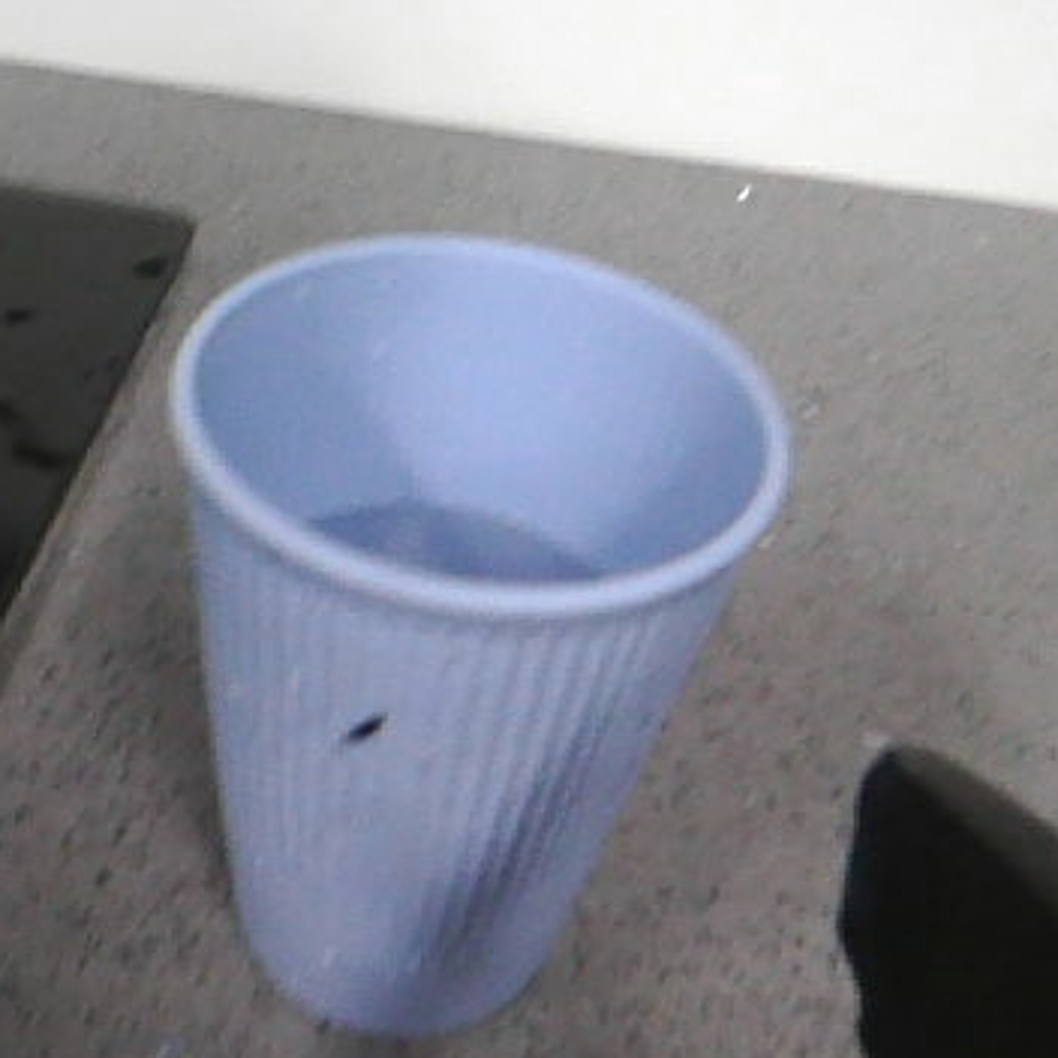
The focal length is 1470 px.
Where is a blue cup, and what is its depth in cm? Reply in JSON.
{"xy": [485, 467], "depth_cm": 24.8}
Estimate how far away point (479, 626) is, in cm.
17.1
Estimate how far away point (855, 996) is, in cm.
25.5
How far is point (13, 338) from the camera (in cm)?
38.2
